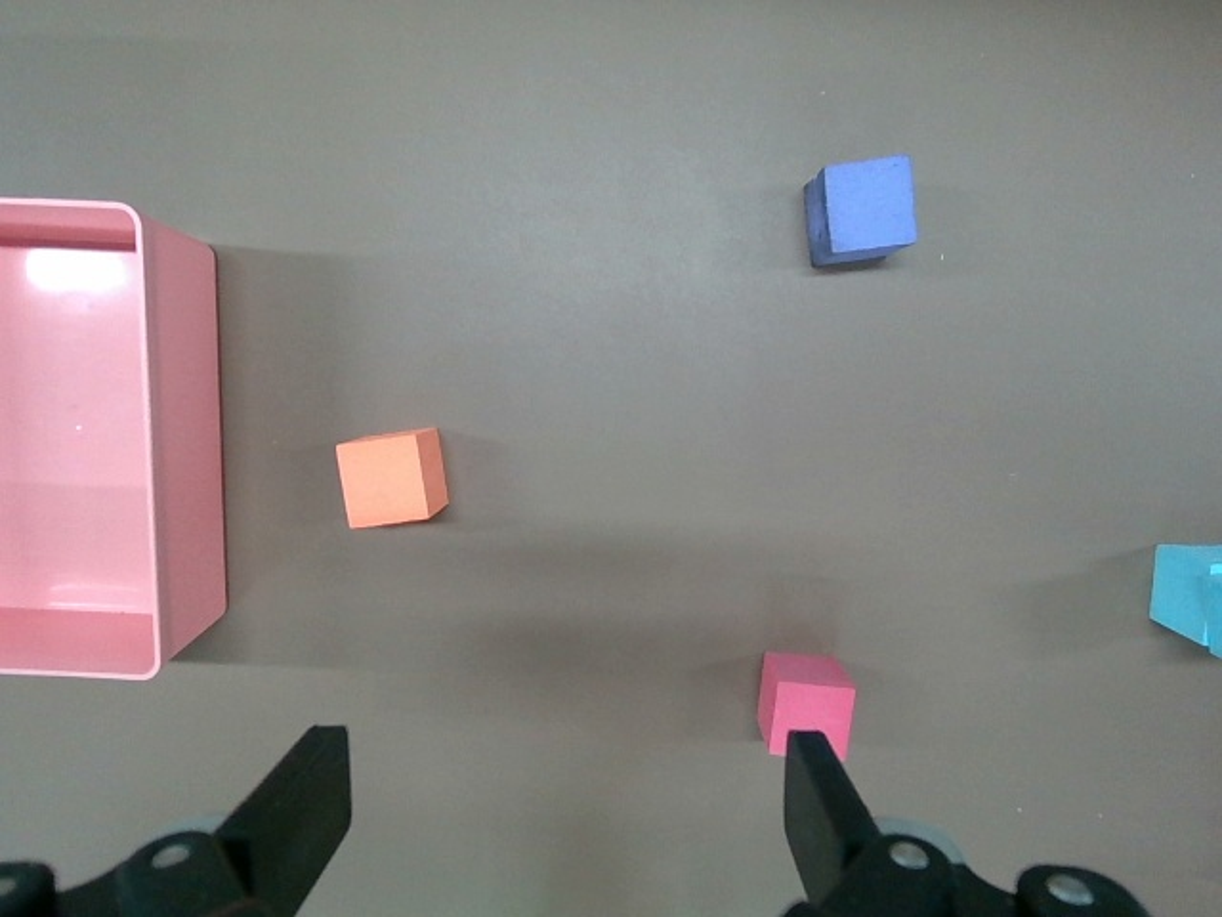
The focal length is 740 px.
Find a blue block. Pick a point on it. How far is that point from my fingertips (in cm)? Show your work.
Where the fingertips would meet: pixel (570, 746), depth ≈ 16.4 cm
Blue block: pixel (860, 201), depth ≈ 50.1 cm
Ahead = object depth - fingertip depth = 50.1 - 16.4 = 33.7 cm
Right of the fingertips ≈ 17.6 cm
Down from the fingertips ≈ -24.3 cm
Distance = √(ahead² + right² + down²) = √(33.7² + 17.6² + (-24.3)²) = 45.1 cm
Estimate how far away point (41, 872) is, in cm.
9.8
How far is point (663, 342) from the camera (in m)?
0.57
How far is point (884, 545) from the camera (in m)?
0.59
